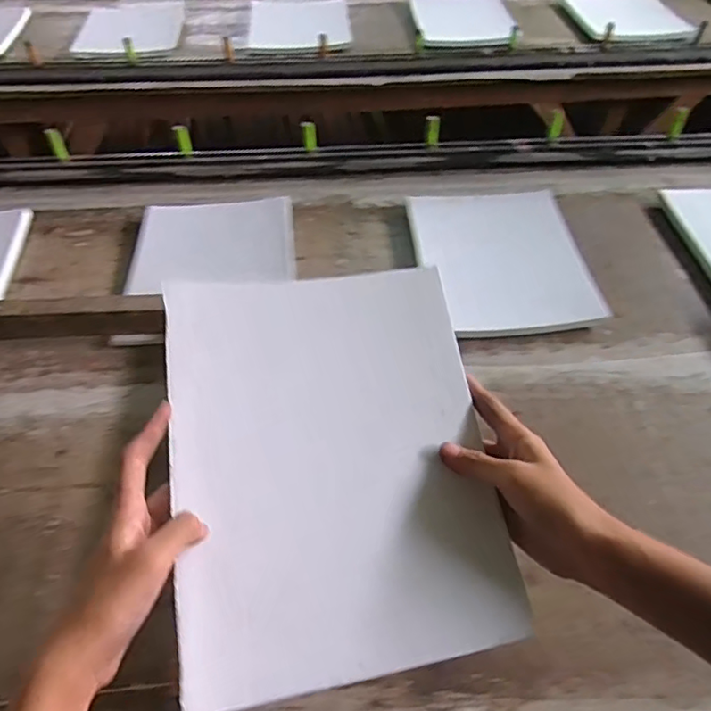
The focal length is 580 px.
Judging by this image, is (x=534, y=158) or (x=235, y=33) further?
(x=235, y=33)

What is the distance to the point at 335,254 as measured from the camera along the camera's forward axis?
0.797 meters

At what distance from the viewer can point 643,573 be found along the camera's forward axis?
1.085 ft

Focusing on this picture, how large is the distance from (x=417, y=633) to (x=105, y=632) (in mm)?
179

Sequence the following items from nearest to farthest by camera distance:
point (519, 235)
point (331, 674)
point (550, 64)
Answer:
1. point (331, 674)
2. point (519, 235)
3. point (550, 64)

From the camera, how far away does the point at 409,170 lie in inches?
36.73

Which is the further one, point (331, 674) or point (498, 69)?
point (498, 69)

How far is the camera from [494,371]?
67.0 centimetres

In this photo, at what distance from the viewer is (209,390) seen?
15.01 inches

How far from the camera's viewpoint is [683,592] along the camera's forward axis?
0.325 m

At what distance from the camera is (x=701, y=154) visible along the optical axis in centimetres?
93.1

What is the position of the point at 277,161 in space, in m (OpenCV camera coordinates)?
(-0.120, -0.297, 0.904)

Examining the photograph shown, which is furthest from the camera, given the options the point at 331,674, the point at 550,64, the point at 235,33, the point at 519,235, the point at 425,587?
the point at 235,33

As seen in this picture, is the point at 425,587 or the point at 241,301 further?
the point at 241,301

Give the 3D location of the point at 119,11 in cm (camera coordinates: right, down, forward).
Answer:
(-54.0, -78.4, 134.7)

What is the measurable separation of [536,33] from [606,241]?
856 millimetres

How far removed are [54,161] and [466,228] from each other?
62.2cm

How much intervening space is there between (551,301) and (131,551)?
0.576 metres

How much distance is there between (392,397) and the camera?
1.345ft

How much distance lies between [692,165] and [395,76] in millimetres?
594

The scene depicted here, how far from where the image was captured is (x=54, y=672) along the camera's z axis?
10.27 inches

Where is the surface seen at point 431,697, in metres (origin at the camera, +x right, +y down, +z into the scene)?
(0.059, 0.268, 0.449)

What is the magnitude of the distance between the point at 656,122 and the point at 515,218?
662mm
